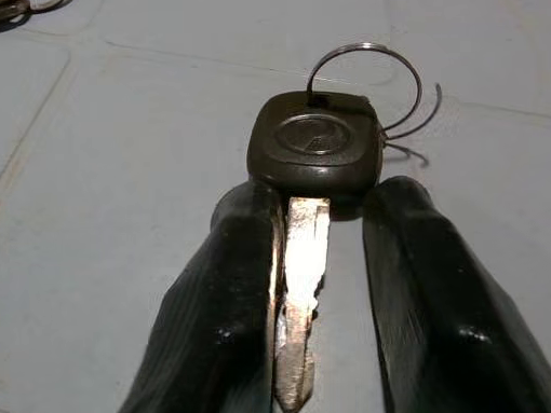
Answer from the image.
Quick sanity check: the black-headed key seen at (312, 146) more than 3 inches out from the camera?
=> yes
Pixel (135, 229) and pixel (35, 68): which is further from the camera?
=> pixel (35, 68)
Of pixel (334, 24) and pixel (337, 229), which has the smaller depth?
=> pixel (337, 229)
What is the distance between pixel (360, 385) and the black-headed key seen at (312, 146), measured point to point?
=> roughly 2.3 inches
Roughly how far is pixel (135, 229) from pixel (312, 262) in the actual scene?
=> roughly 1.6 inches
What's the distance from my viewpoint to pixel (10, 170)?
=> roughly 4.5 inches
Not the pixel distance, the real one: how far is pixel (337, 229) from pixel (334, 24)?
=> roughly 3.2 inches
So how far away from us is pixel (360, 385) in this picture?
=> roughly 3.2 inches
